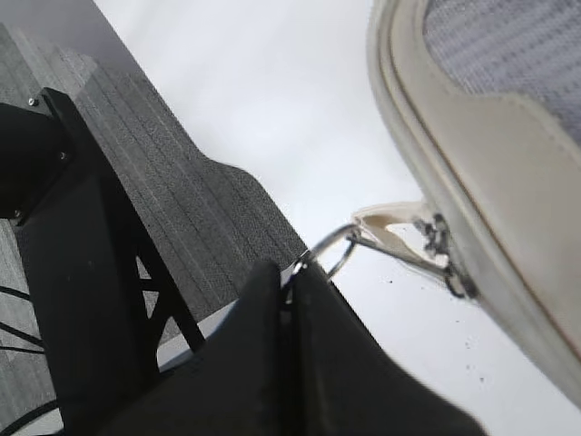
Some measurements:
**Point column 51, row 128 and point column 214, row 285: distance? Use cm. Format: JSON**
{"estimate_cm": 112.5}

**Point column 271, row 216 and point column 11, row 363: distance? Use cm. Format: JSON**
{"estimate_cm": 156.8}

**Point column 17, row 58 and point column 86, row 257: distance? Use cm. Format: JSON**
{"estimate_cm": 234.3}

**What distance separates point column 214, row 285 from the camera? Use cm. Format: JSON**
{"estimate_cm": 146.8}

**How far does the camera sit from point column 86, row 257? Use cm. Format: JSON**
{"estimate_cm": 40.5}

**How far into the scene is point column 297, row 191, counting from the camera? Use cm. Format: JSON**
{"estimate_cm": 30.5}

